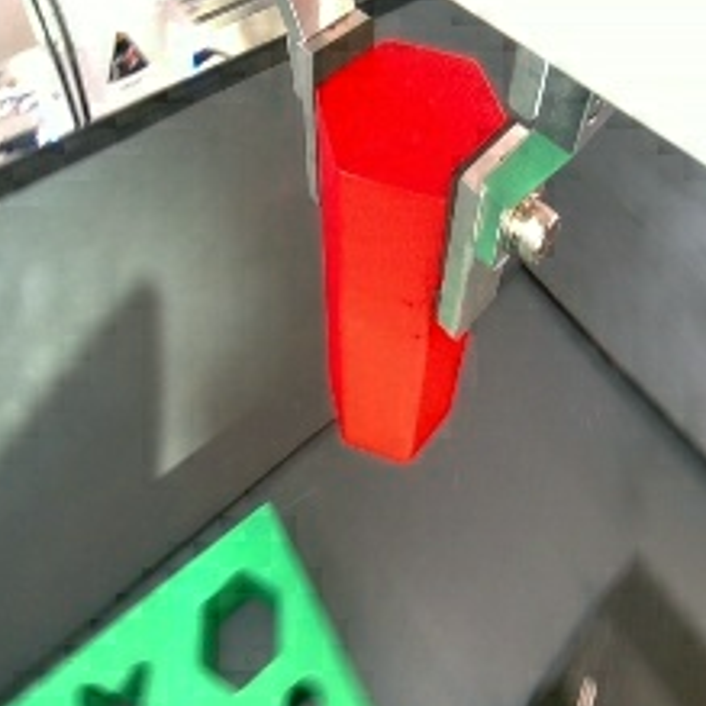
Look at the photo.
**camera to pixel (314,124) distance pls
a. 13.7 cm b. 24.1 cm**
a

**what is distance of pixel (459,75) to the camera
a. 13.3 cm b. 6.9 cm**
a

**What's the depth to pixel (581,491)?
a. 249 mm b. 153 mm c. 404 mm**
c

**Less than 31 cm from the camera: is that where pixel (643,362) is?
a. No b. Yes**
a

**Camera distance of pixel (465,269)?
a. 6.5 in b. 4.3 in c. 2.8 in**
b

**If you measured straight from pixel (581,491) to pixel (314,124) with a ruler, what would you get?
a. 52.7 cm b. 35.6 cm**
b

